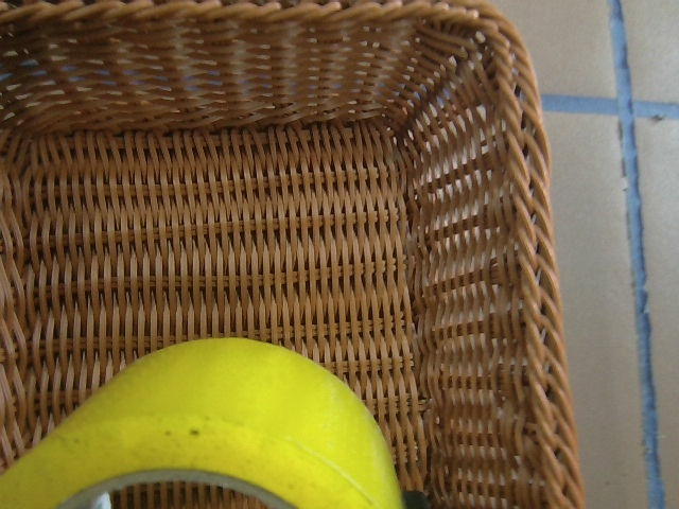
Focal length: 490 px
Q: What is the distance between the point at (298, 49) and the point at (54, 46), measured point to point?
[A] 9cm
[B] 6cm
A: A
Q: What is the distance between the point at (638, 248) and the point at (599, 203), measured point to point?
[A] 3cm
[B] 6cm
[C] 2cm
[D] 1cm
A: A
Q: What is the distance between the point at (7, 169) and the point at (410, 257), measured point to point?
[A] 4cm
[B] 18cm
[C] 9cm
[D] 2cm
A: B
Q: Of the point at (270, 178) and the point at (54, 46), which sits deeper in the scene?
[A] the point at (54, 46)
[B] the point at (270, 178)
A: B
